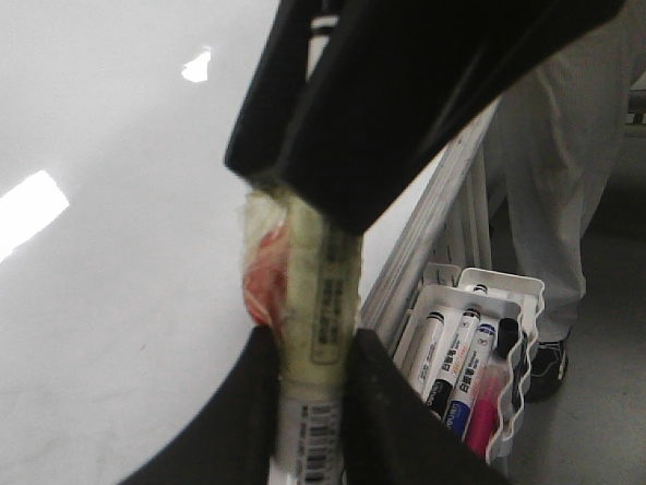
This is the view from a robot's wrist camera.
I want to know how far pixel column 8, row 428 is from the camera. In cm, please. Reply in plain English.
The camera is 18.1 cm from pixel column 8, row 428.
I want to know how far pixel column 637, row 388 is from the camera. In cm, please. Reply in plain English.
The camera is 123.1 cm from pixel column 637, row 388.
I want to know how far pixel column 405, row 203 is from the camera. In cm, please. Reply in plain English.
The camera is 33.0 cm from pixel column 405, row 203.
